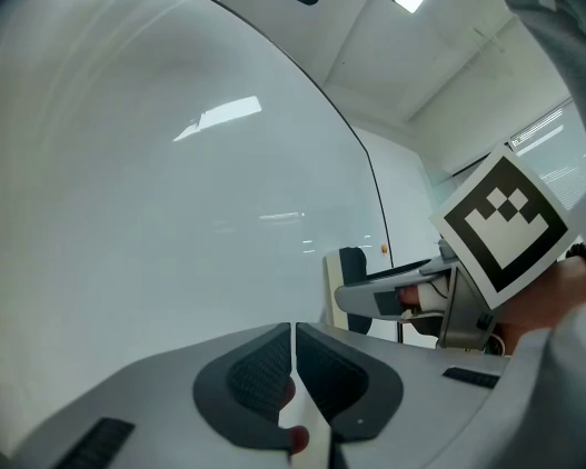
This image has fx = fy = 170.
1. Which is closer to where the photo was taken from, the eraser at (349, 279) or point (239, 171)? Reply in plain English.
Looks like point (239, 171).
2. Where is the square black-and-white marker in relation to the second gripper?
The marker is attached to the second gripper, above the hand that holds it.
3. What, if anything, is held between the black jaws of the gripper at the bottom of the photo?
nothing
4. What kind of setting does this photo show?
It shows an indoor room with a large, shiny white board and bright ceiling lights.
5. the depth at point (337, 255)? A rough figure will do. Reply in plain English.
Somewhere near 194 millimetres.
